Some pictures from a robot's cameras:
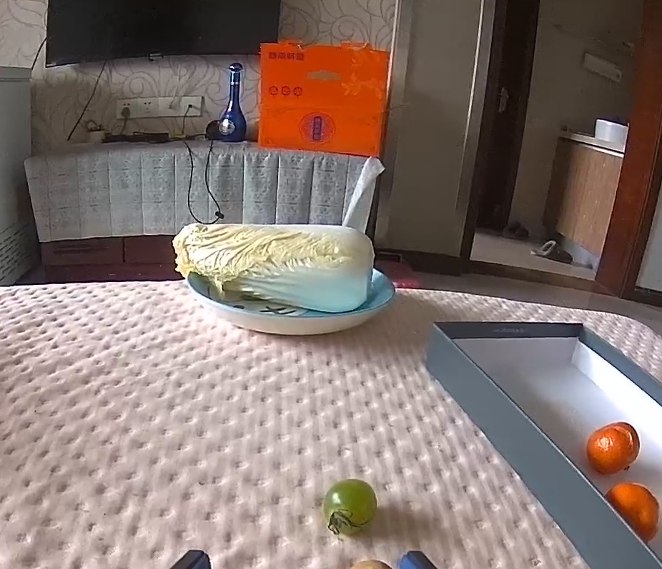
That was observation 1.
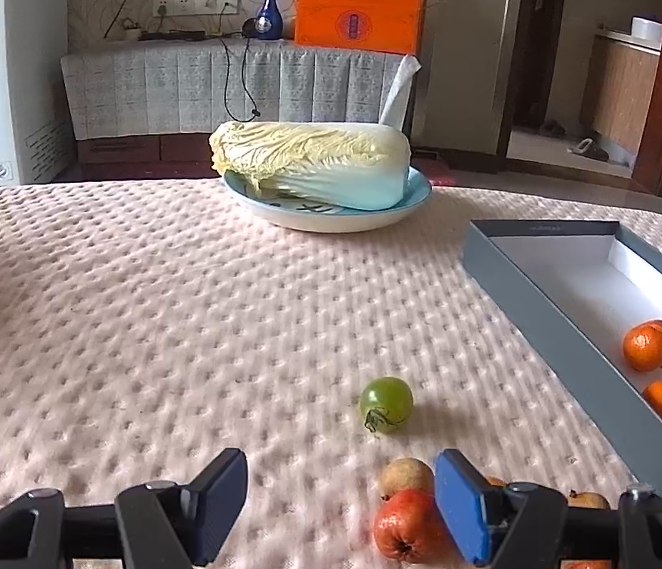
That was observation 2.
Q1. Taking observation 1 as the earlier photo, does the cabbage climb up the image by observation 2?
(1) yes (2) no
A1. (1)

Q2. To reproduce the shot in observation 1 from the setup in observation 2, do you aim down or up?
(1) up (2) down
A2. (1)

